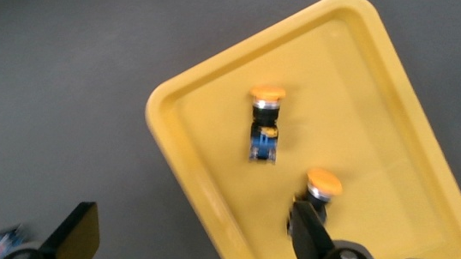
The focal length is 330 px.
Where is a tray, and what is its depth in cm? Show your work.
Pixel: (414, 147)
Opposite edges: (207, 232), (428, 122)
Apparent size = sqrt((428 - 207)^2 + (232 - 122)^2) = 247 px
True size: about 26.6 cm
Distance from the camera = focal length * true size / apparent size = 330 * 26.6 / 247 = 35.5 cm
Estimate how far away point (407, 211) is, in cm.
37.7
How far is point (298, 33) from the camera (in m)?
0.357
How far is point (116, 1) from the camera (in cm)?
38.8
